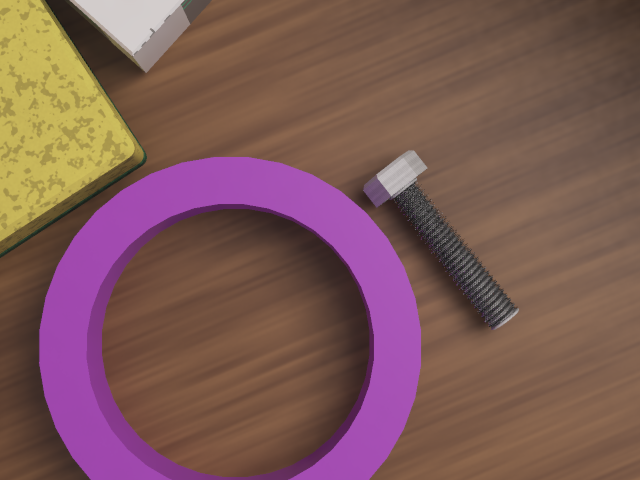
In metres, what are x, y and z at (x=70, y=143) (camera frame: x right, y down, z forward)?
(-0.065, -0.025, 0.327)

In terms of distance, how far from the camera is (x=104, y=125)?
1.074 ft

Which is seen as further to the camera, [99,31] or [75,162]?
[99,31]

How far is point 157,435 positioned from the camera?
0.353 metres

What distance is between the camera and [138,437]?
35.1 cm

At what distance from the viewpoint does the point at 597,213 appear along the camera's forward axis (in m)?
0.356

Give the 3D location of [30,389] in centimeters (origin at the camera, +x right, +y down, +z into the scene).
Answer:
(-8.2, 4.2, 35.3)

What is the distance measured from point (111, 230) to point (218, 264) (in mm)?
37

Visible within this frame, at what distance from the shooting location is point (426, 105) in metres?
0.357

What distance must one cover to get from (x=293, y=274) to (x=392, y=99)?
0.188 feet

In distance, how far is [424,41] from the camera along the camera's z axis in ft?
1.171

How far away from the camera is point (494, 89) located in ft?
1.171

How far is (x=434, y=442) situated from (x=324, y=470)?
4.0 cm

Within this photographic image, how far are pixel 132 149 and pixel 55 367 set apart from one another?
0.200 feet

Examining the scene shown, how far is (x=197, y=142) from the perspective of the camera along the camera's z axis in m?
0.356

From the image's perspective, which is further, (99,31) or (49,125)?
(99,31)

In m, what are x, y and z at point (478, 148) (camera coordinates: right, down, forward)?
(0.045, -0.026, 0.356)

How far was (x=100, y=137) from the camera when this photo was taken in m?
0.327
